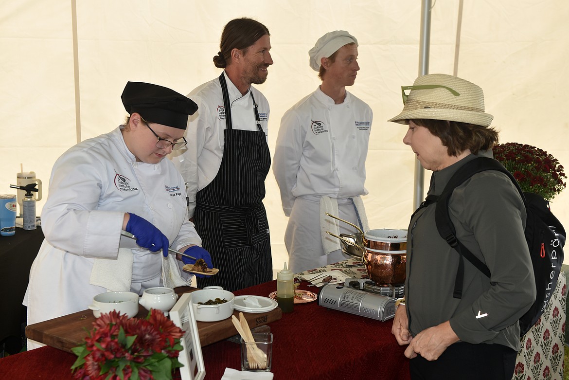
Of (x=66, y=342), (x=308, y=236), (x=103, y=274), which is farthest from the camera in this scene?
(x=308, y=236)

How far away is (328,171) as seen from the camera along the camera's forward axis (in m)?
3.31

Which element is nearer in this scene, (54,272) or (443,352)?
(443,352)

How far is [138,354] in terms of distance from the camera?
3.43ft

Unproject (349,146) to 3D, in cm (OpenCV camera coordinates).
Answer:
(42, -28, 342)

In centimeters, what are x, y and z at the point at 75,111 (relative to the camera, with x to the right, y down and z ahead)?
(-148, -55, 370)

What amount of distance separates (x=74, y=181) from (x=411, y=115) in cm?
115

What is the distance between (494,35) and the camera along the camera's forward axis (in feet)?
13.1

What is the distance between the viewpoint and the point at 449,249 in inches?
59.2

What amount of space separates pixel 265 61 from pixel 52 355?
6.28 feet

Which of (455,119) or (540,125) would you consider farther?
(540,125)

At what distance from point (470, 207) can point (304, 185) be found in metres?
1.97

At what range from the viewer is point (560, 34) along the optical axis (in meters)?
3.87

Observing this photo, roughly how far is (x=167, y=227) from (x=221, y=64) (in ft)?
3.85

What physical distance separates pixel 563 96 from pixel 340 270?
2.53 m

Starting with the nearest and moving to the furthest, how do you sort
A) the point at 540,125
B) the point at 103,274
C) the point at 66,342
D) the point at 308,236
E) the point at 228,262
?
1. the point at 66,342
2. the point at 103,274
3. the point at 228,262
4. the point at 308,236
5. the point at 540,125

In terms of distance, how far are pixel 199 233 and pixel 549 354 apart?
6.76 ft

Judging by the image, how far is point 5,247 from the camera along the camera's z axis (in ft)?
9.75

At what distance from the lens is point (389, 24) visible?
3992 millimetres

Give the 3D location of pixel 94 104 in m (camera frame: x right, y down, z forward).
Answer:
(-1.34, -0.60, 3.69)

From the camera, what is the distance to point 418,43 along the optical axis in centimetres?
407

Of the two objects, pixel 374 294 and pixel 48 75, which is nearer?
pixel 374 294

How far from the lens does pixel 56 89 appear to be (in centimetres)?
365
